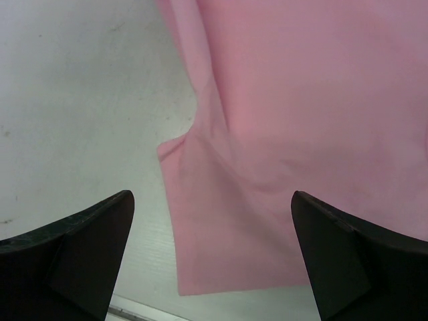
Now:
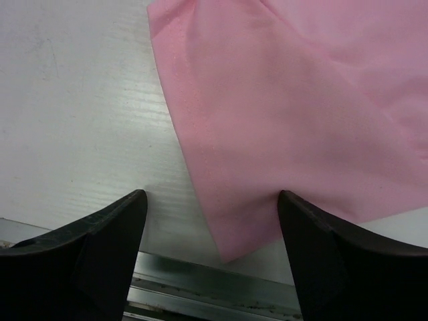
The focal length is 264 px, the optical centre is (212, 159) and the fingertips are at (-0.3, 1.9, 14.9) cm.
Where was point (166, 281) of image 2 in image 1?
out of view
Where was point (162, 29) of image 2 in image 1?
[165, 158]
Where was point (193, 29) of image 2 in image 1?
[181, 159]
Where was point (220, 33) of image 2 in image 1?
[196, 163]
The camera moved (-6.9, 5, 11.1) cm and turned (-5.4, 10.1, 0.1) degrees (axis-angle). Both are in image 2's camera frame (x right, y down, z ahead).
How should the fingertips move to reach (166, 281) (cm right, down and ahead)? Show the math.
In image 1: out of view, so can't triangulate
Depth ~ 15.3 cm
Right of the camera = (x - centre x) * depth / focal length = (166 - 212) * 15.3 / 264 = -2.7 cm
Down from the camera = (y - centre y) * depth / focal length = (281 - 159) * 15.3 / 264 = 7.1 cm
Offset = (right, down, depth) - fingertips = (-2.7, 7.1, 15.3) - (-0.3, 1.9, 14.9) = (-2.4, 5.2, 0.4) cm
Would the fingertips close on that exact spot? no
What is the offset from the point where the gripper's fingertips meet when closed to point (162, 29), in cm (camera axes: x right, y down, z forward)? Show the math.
In image 1: (165, 158)
Lens distortion: small
With the camera's turn undone = (165, 158) rotated by (5.4, -10.1, -0.1) degrees = (114, 132)
Disparity in y = 132 - 29 = 103 px
Pixels from centre = 132 - 159 = -27 px
Depth = (focal length * move down - pixels from centre * move ahead) / disparity = (264 * 5 - (-27) * 11.1) / 103 = (1320 - (-299.7)) / 103 = 1619.7 / 103 = 15.7 cm
Right of the camera = (x - centre x) * depth / focal length = (162 - 212) * 15.7 / 264 = -3.0 cm
Down from the camera = (y - centre y) * depth / focal length = (29 - 159) * 15.7 / 264 = -7.7 cm
Offset = (right, down, depth) - fingertips = (-3.0, -7.7, 15.7) - (-0.3, 1.9, 14.9) = (-2.7, -9.6, 0.8) cm
Would the fingertips close on that exact spot? no
